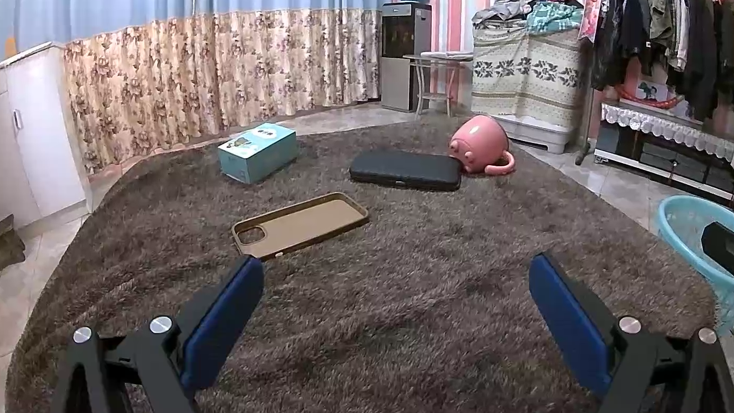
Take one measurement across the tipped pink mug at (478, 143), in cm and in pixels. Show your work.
Actual size ≈ 9.8 cm
Edge pixels: (463, 124), (503, 175)
Size in pixels = √((503 - 463)² + (175 - 124)²) = 65 px
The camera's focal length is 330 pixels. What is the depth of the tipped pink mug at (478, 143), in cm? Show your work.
Distance from the camera = focal length · actual size / size in pixels = 330 · 9.8 / 65 = 49.8 cm
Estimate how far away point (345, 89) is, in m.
3.030
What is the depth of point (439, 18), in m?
2.819
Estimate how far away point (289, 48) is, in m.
2.503
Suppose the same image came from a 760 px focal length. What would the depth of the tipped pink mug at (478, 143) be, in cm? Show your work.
Distance from the camera = focal length · actual size / size in pixels = 760 · 9.8 / 65 = 114.6 cm
